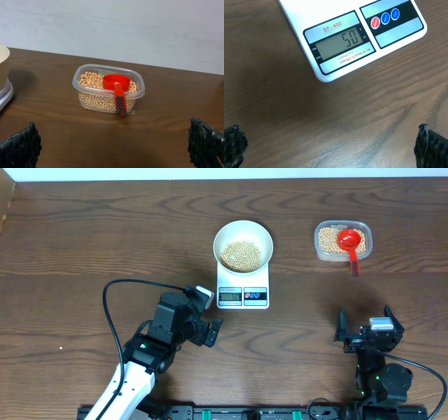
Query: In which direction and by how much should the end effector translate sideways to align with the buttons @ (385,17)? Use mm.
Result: right 64 mm
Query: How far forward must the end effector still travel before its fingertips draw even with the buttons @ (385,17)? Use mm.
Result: 154 mm
